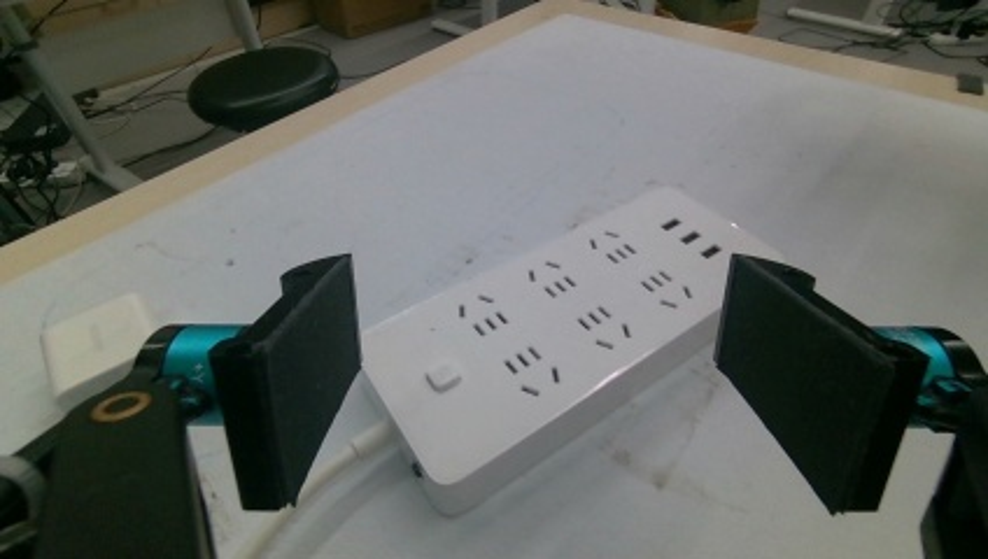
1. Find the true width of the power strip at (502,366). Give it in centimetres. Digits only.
9
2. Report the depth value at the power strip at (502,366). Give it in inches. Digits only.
9
